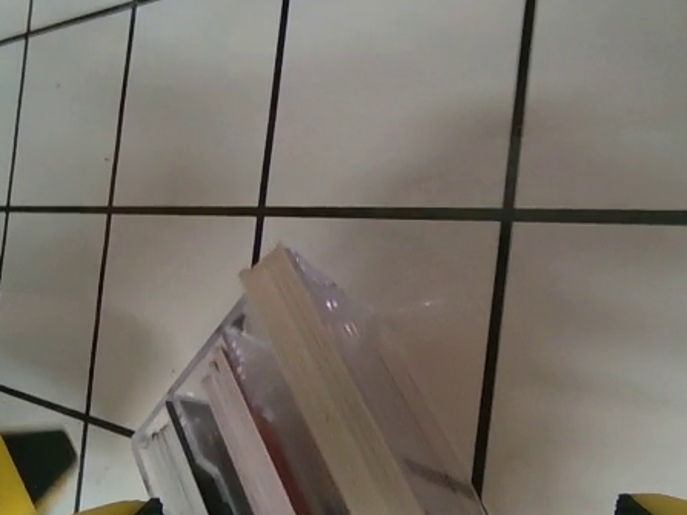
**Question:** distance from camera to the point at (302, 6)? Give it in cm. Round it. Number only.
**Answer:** 24

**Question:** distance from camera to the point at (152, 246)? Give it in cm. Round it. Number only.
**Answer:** 27

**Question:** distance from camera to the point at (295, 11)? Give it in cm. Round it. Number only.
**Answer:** 24

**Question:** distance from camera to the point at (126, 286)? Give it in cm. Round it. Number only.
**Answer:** 28

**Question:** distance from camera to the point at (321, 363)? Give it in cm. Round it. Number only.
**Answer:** 12

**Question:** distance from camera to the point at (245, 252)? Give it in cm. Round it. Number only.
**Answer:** 24

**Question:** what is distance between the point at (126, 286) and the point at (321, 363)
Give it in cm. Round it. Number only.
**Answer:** 19

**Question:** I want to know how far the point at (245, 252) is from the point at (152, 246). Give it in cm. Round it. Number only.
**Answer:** 6

